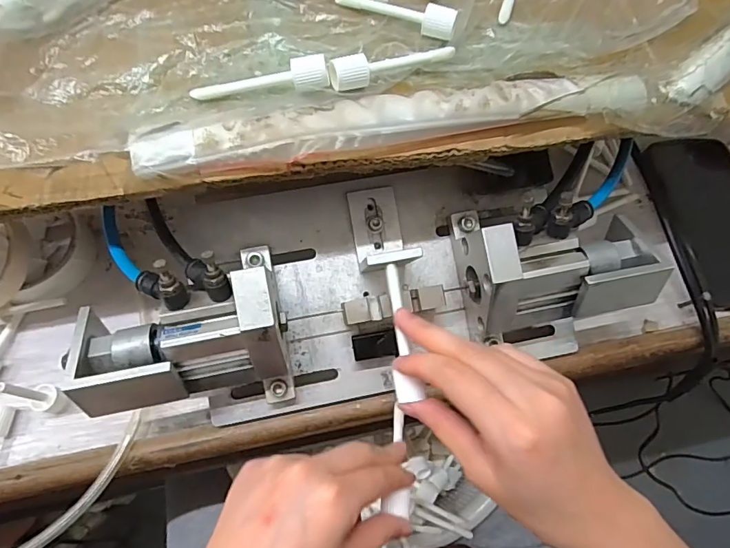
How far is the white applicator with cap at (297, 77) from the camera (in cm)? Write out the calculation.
Opposite edges: (189, 95), (327, 70)
Real size ≈ 8.3 cm
Size in pixels = √((327 − 189)² + (95 − 70)²) = 140 px
Focal length ≈ 470 px
Distance from the camera = focal length × real size ÷ size in pixels = 470 × 8.3 ÷ 140 = 27.9 cm
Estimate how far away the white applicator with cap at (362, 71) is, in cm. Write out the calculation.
Opposite edges: (329, 77), (455, 51)
Real size ≈ 7.7 cm
Size in pixels = √((455 − 329)² + (77 − 51)²) = 129 px
Distance from the camera = focal length × real size ÷ size in pixels = 470 × 7.7 ÷ 129 = 28.1 cm
